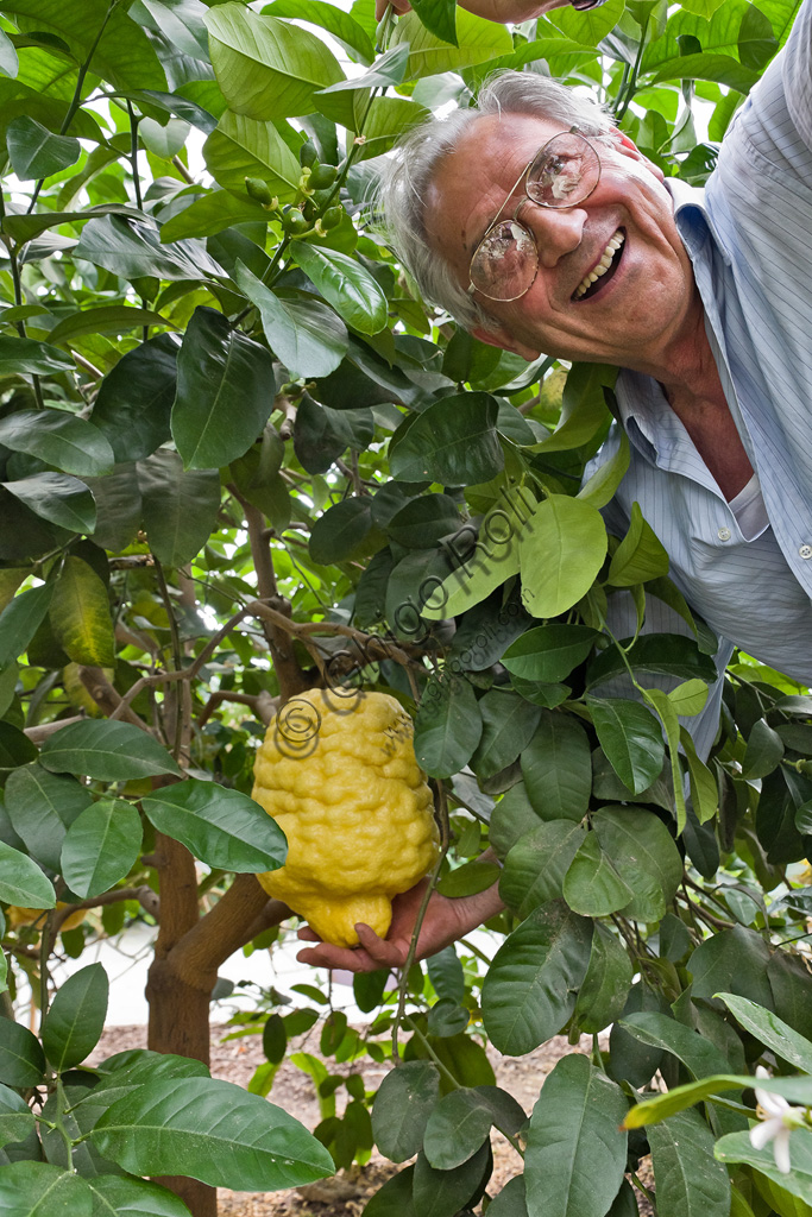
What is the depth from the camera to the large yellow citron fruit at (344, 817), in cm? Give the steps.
Edges: (341, 687), (341, 946)
Physical span parallel to the image plane: about 20.7 cm
Span in pixels = 946 - 687 = 259 px
Focal length: about 980 px
Distance from the camera = focal length * physical span / span in pixels = 980 * 20.7 / 259 = 78.3 cm
